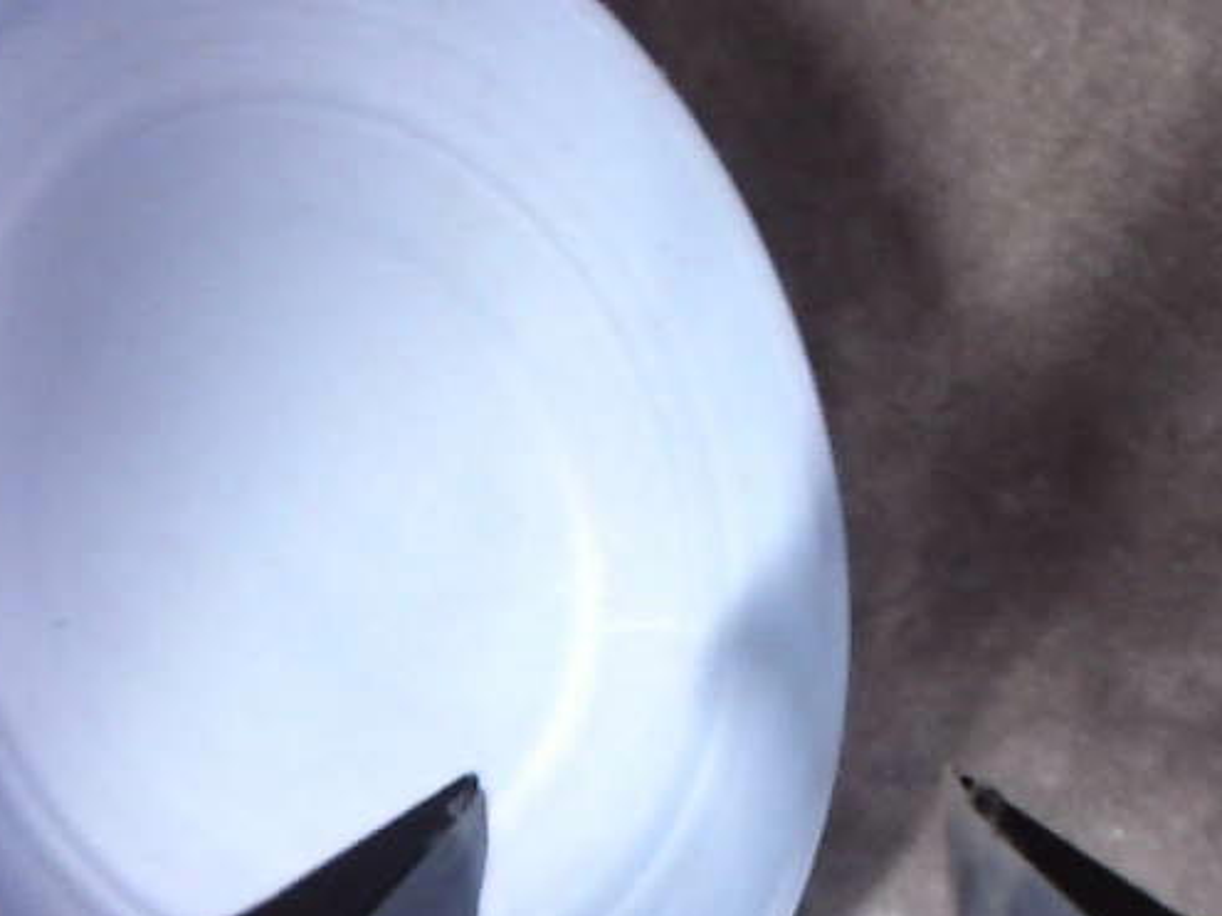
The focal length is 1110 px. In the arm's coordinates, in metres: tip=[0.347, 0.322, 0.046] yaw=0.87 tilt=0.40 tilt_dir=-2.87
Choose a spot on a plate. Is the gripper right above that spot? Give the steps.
Plate: at (381, 445)
Where the gripper would land: (758, 778)
Error right in the picture ≈ -0.065 m
Error up in the picture ≈ 0.040 m
Picture right, in the arm's axes = (cos(yaw), sin(yaw)) = (cos(0.87), sin(0.87)) = (0.645, 0.764)
Picture up, in the arm's axes = (-sin(yaw), cos(yaw)) = (-0.764, 0.645)
Move = error right * picture right + error up * picture up = -0.065 * (0.645, 0.764) + 0.040 * (-0.764, 0.645) = (-0.072, -0.024) m
Target = tip + move = (0.347, 0.322) + (-0.072, -0.024) = (0.275, 0.298) m
Distance to move = sqrt((-0.072)^2 + (-0.024)^2) = 0.076 m
Lined up (within 0.02 m)? 0.076 >= 0.02, so no
